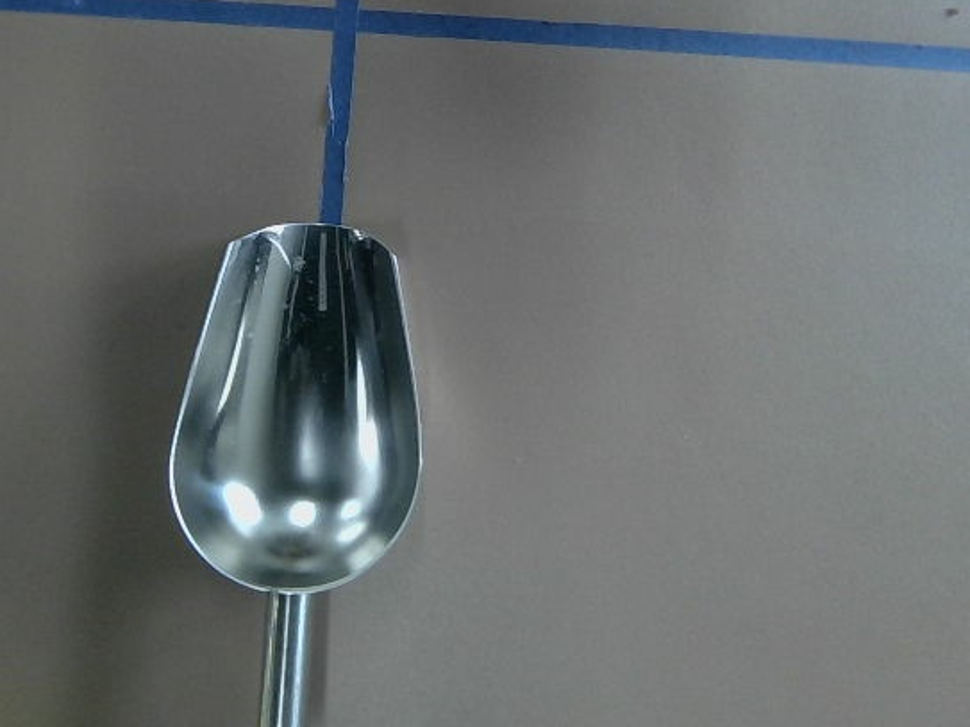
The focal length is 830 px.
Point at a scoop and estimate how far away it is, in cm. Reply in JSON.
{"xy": [293, 463], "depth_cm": 33.2}
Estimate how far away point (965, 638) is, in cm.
35.9
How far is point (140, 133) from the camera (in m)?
0.365
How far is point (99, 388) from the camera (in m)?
0.366
